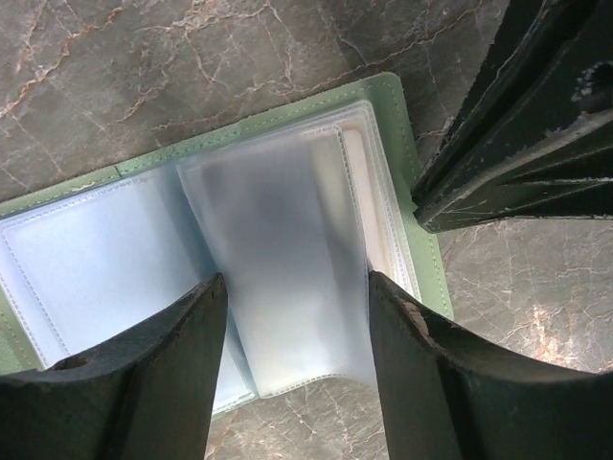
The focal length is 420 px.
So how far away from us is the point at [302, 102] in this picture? 14.7 cm
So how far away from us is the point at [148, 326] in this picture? 9.5 cm
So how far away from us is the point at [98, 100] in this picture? 13.5 cm
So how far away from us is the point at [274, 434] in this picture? 17.7 cm
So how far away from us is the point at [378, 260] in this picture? 16.0 cm
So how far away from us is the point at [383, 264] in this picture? 16.1 cm
